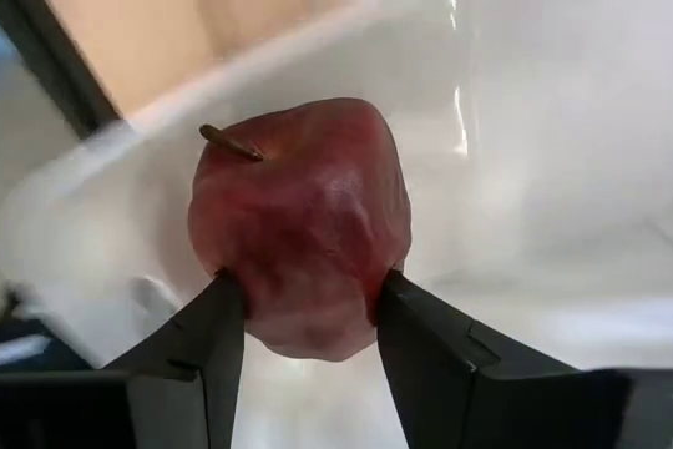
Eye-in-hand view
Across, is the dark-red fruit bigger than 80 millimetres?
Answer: no
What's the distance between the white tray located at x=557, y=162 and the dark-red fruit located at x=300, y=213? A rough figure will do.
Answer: About 120 millimetres, straight-line.
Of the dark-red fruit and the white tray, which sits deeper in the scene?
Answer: That's the white tray.
